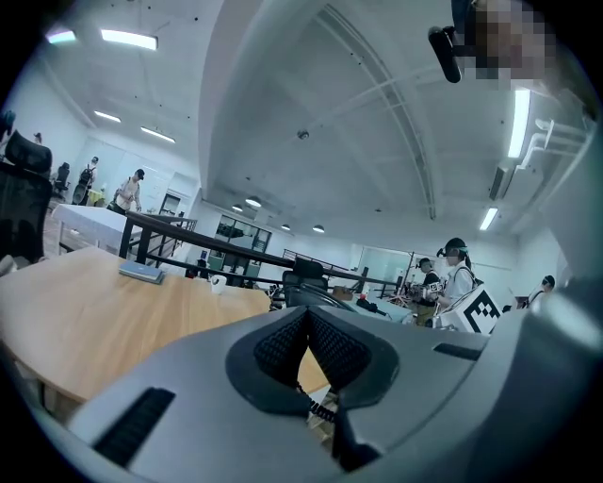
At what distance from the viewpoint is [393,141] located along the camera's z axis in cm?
216.4

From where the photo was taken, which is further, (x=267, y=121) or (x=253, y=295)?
(x=267, y=121)

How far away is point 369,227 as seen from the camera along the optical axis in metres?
5.450

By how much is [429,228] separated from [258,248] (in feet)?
22.629

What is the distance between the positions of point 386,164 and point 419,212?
263.7 cm

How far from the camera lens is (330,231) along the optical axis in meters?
6.413

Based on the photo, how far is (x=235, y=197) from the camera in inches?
234.75

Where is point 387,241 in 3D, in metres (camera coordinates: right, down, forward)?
(3.291, 0.107, 5.097)

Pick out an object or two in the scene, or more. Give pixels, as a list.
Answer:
- table [86,311]

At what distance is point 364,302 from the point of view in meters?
1.344

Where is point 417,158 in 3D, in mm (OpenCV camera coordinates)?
(2226, -1563, 2115)

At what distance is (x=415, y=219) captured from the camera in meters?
4.353

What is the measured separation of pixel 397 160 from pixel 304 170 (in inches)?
94.12

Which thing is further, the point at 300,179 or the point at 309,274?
the point at 300,179

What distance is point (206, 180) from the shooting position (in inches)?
126.59

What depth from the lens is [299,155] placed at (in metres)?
3.273

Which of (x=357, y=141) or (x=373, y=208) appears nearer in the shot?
(x=357, y=141)

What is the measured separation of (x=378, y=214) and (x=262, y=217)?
4913mm
